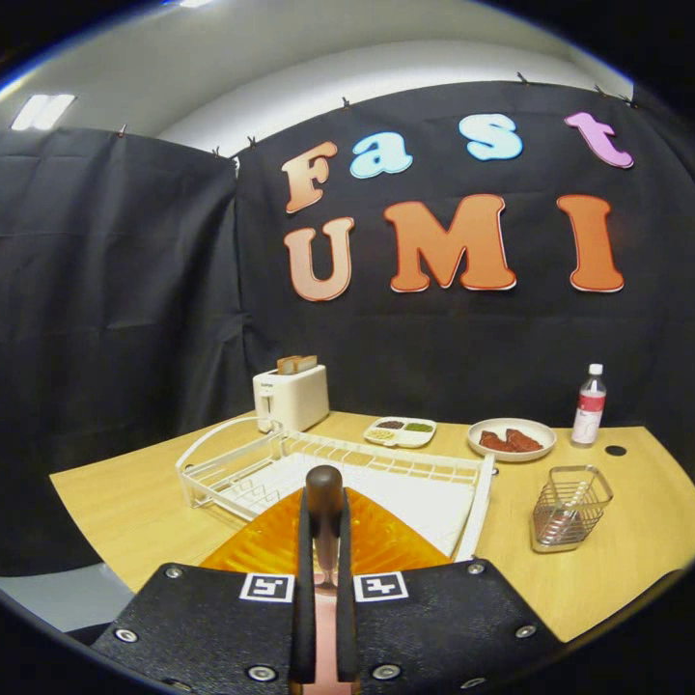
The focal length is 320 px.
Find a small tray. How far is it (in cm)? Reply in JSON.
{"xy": [405, 437], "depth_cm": 62.8}
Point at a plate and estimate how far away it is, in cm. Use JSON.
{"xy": [504, 423], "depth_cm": 62.2}
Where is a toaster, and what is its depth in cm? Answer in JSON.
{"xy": [290, 394], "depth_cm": 67.1}
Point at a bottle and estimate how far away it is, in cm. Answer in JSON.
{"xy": [590, 406], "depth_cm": 44.4}
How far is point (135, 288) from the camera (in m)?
0.889
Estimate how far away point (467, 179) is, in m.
0.671
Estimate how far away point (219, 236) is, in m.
1.110
